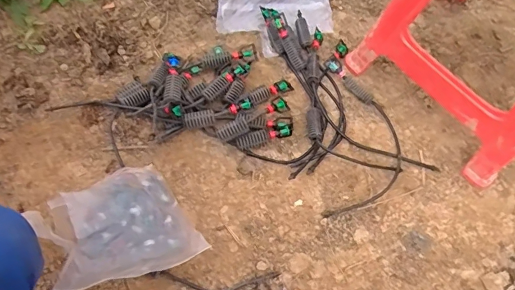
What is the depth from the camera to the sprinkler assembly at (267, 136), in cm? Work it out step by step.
Edge pixels: (235, 144), (293, 128)
Actual span across the line of sight ~ 11.1 cm
Span in the image = sqrt((293 - 235)**2 + (144 - 128)**2) = 60 px
Focal length ~ 400 px
Distance from the camera = focal length * actual span / span in the image = 400 * 11.1 / 60 = 74.0 cm
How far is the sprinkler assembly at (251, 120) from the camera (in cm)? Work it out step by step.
Edge pixels: (216, 136), (288, 106)
Actual span across the line of sight ~ 14.5 cm
Span in the image = sqrt((288 - 216)**2 + (136 - 106)**2) = 78 px
Distance from the camera = focal length * actual span / span in the image = 400 * 14.5 / 78 = 74.4 cm
